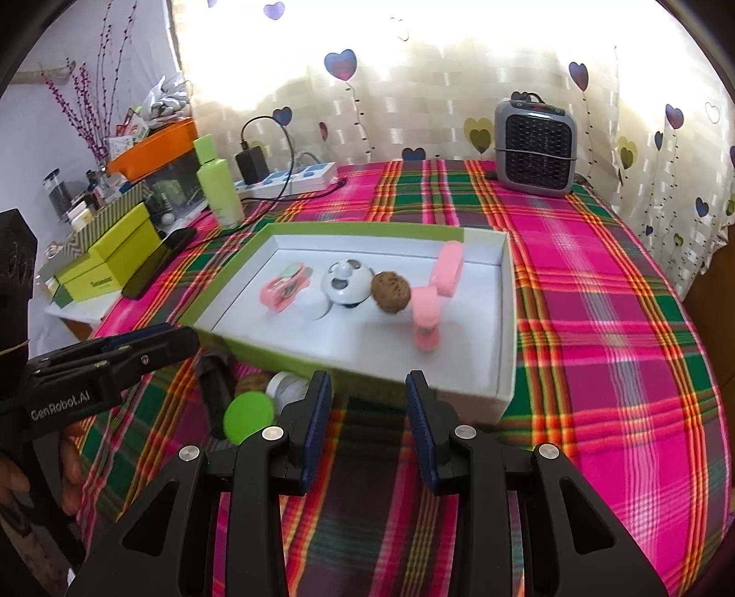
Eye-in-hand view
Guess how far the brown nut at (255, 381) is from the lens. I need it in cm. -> Around 16.3 cm.
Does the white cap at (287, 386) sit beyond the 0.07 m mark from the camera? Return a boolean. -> True
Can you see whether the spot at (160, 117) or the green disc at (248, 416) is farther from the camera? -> The spot at (160, 117) lies farther out.
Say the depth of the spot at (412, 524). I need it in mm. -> The spot at (412, 524) sits about 112 mm away.
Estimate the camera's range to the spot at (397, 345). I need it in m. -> Close to 0.193 m.
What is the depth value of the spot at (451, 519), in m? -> I'd estimate 0.109 m.
